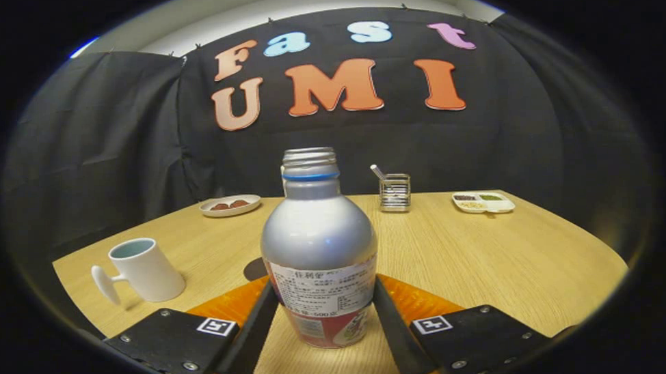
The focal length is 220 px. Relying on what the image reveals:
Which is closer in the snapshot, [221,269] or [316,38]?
[221,269]

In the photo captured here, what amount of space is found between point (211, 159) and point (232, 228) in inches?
26.74

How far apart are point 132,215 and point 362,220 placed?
3.618 feet

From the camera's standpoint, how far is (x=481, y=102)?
2.218 ft

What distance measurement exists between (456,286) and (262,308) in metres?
0.233

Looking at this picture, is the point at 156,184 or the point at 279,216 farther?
the point at 156,184

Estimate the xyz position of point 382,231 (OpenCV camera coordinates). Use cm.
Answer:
(10.0, 10.0, 43.3)

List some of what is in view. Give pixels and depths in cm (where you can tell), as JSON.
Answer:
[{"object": "small plate", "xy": [230, 205]}, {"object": "divided tray", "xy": [483, 203], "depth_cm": 51.1}, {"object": "bottle", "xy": [318, 246], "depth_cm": 9.8}, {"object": "desk", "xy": [490, 260], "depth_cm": 25.6}, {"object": "white cup", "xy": [146, 268], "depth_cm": 18.5}, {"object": "clear holder", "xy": [394, 192]}]

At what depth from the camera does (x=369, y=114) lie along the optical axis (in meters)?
0.790

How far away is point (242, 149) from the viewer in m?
0.953

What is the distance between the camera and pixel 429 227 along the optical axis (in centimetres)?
41.9

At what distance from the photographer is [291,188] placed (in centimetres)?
10.9

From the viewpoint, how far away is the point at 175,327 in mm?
56

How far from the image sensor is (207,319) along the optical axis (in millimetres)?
69

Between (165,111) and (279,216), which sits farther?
(165,111)

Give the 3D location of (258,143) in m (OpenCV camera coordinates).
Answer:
(-0.321, -0.222, 0.926)

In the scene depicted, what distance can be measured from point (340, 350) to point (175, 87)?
140.2 cm

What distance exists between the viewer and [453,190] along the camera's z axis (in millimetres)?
796
